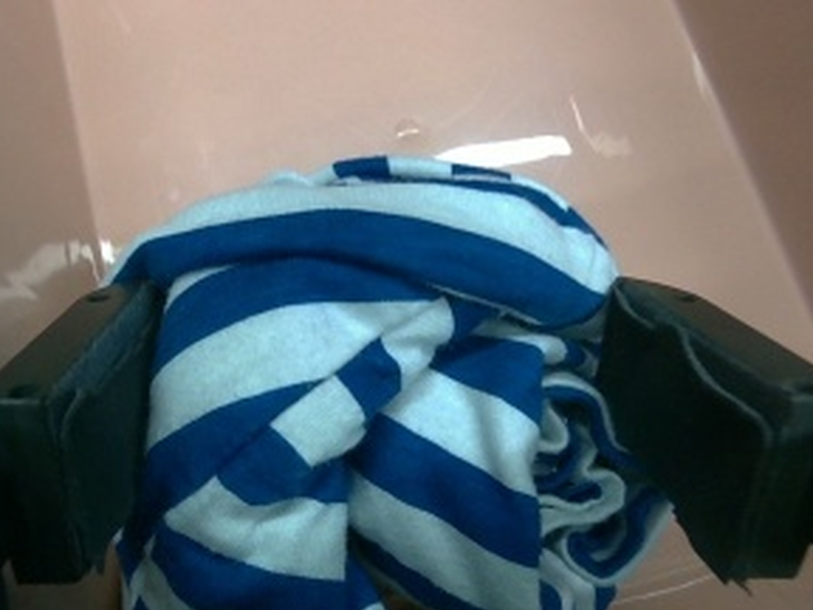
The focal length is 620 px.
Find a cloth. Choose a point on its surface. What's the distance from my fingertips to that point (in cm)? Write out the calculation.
Where the fingertips would meet: pixel (396, 350), depth ≈ 11.2 cm
Cloth: pixel (365, 425), depth ≈ 8.9 cm
Ahead = object depth - fingertip depth = 8.9 - 11.2 = -2.3 cm
Right of the fingertips ≈ -0.6 cm
Down from the fingertips ≈ 1.0 cm
Total distance = √(ahead² + right² + down²) = √((-2.3)² + (-0.6)² + 1.0²) = 2.6 cm
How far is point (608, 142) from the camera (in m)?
0.172
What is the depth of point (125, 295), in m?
0.096
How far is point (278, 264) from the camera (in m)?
0.094
